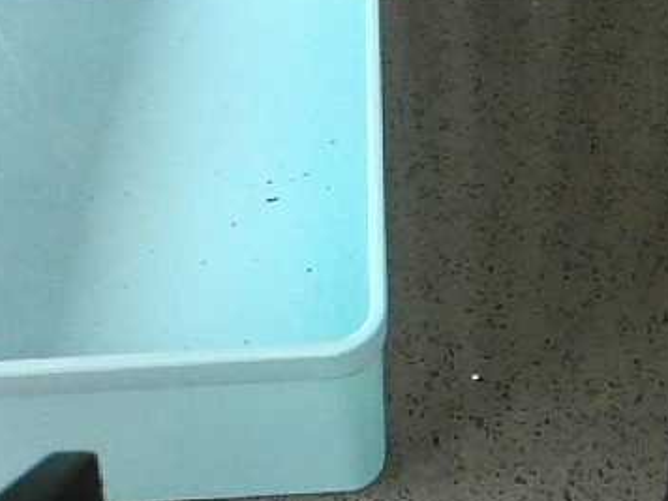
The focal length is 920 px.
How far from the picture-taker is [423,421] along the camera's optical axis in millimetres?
330

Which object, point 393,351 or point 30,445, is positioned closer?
point 30,445

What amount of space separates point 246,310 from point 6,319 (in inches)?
3.85

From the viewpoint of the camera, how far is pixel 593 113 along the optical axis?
41.6 cm

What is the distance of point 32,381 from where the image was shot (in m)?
0.246

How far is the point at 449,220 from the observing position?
388 mm

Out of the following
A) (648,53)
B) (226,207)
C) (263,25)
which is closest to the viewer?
(226,207)

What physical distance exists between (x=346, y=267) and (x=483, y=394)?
8.0 cm

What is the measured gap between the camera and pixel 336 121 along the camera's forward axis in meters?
0.432

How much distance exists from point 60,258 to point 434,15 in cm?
22.2

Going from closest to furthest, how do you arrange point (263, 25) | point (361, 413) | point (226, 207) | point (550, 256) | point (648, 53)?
point (361, 413) < point (550, 256) < point (226, 207) < point (648, 53) < point (263, 25)

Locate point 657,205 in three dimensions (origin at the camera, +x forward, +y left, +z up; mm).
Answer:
(377, -136, 19)

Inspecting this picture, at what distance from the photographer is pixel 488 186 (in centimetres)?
39.7

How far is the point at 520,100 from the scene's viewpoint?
0.429 metres

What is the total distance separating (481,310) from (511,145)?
92mm

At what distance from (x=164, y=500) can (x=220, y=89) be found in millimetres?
214

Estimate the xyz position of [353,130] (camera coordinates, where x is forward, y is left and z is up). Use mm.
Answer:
(426, -9, 56)

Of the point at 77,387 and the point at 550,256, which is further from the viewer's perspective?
the point at 550,256

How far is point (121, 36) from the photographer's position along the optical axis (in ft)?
1.620

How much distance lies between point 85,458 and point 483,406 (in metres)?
0.242

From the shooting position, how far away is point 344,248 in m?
0.382

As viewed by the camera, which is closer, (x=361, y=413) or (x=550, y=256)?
(x=361, y=413)

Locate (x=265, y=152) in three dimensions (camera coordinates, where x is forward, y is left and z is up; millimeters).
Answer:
(425, 31, 45)
